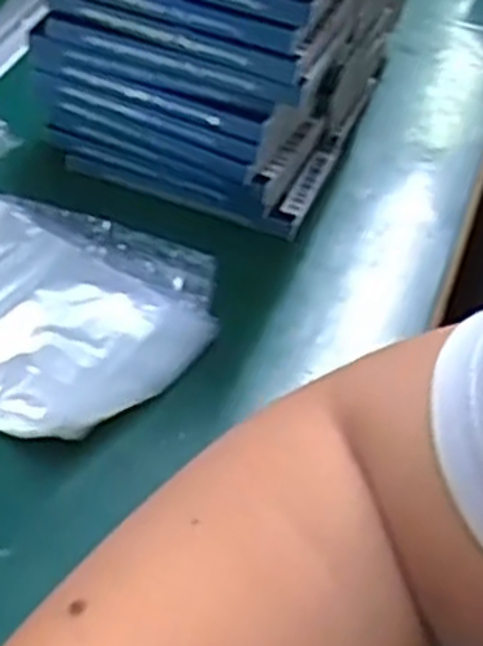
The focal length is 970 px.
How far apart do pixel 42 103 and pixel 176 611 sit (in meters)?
0.359

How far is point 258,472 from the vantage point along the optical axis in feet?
0.827

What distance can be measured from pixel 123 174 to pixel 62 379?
143 mm

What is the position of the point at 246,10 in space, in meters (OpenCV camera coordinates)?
(0.001, -0.138, 0.430)

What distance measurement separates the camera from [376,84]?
618 millimetres

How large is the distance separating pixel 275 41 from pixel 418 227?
0.477 ft

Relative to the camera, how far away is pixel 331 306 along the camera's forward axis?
48.3 cm

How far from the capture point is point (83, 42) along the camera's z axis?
47.1cm

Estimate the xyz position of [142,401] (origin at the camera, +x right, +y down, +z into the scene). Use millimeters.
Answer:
(-43, 34, 418)

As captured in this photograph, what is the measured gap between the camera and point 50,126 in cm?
52.5

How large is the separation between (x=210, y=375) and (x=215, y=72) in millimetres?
142

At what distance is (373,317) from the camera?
483 mm

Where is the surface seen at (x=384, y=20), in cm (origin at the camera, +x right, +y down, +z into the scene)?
(8.0, -17.2, 56.3)

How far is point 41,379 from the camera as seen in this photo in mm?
429

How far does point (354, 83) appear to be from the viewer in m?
0.570

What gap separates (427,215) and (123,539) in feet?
1.108

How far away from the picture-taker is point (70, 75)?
492 millimetres

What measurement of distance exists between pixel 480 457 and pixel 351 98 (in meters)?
0.376
